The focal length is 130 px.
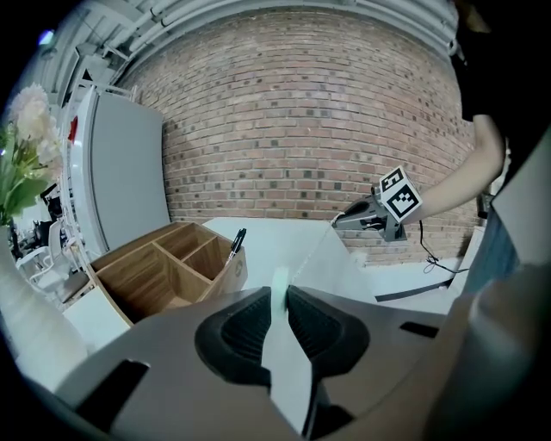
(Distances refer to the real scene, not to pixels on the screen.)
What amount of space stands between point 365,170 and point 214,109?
98.5cm

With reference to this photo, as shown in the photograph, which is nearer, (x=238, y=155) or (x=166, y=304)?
(x=166, y=304)

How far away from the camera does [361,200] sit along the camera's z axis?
29.3 centimetres

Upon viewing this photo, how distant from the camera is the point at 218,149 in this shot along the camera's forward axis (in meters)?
0.699

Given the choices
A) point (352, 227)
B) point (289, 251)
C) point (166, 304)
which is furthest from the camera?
point (289, 251)

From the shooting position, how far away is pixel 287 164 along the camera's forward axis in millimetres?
691

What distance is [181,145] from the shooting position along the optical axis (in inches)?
27.77

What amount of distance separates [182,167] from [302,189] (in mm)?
826

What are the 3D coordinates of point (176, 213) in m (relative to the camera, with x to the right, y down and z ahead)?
(-0.798, -0.070, 0.873)

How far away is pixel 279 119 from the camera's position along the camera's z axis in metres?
0.612

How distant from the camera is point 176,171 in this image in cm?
76.8

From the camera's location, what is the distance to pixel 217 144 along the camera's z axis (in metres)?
0.689

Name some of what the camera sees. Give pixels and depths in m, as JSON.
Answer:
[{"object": "tape measure", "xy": [280, 294], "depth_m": 0.101}]

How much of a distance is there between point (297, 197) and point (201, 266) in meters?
0.640

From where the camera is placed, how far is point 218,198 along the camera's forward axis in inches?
31.39

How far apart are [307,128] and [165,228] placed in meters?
0.764

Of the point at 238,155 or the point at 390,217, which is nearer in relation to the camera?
the point at 390,217

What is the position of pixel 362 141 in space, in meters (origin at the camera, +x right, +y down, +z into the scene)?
(0.483, -0.457, 0.594)
